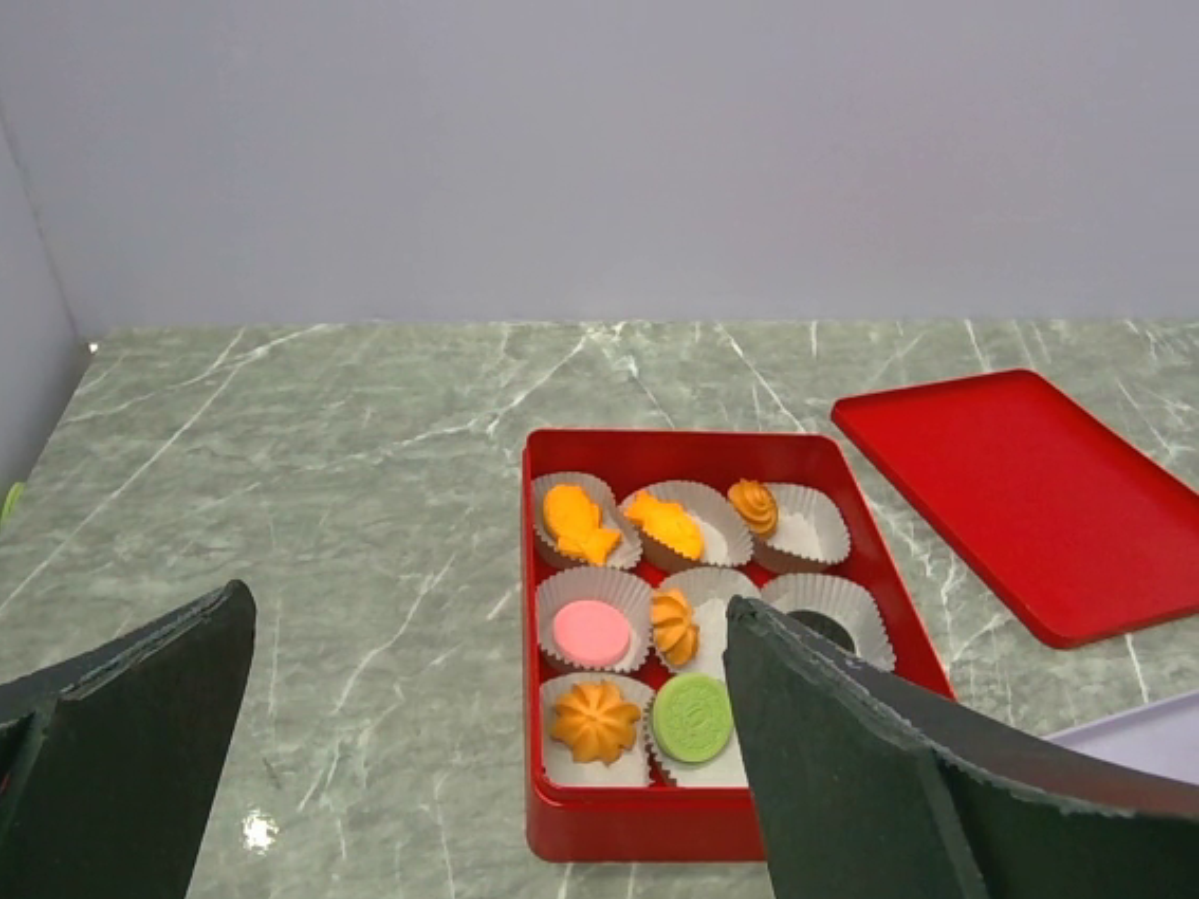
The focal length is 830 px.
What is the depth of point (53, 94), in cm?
59.5
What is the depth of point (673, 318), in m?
0.747
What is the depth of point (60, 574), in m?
0.501
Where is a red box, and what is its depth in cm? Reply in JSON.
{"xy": [656, 823], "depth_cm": 35.9}
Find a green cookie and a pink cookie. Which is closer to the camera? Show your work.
Green cookie: pixel (694, 720), depth ≈ 41.5 cm
Pink cookie: pixel (591, 629), depth ≈ 47.3 cm
Comparison: 41.5 < 47.3
Closer to the camera: green cookie
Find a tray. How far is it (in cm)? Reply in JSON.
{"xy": [1075, 527], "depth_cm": 55.9}
